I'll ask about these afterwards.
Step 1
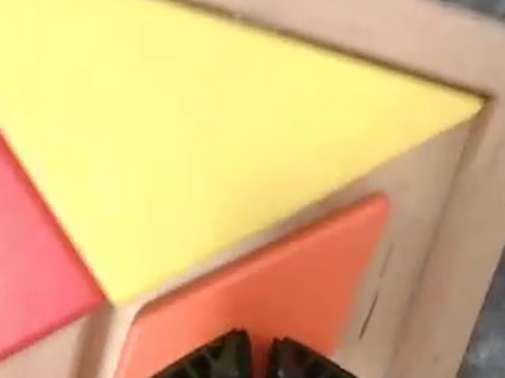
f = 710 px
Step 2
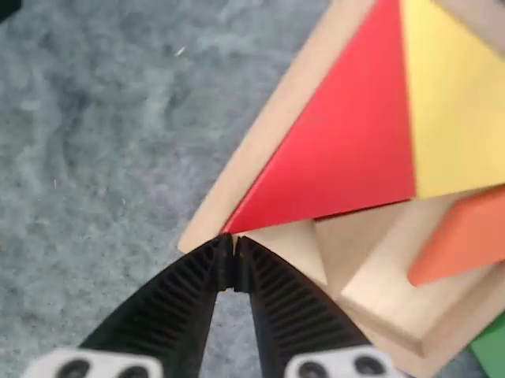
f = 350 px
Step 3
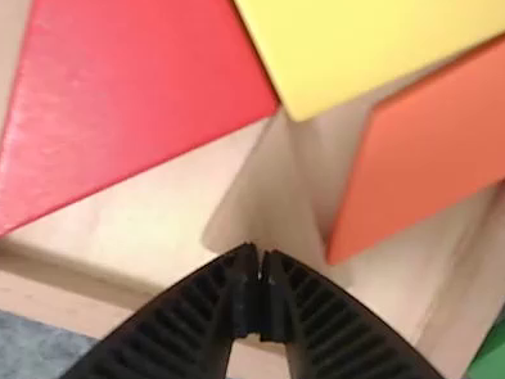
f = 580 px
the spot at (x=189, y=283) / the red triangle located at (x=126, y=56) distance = 4.5 centimetres
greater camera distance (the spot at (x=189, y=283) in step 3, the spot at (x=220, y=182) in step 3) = the spot at (x=220, y=182) in step 3
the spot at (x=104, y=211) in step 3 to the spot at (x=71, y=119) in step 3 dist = 2.5 centimetres
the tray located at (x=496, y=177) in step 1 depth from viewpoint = 11.5 centimetres
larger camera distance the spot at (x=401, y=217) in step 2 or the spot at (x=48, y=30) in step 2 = the spot at (x=401, y=217) in step 2
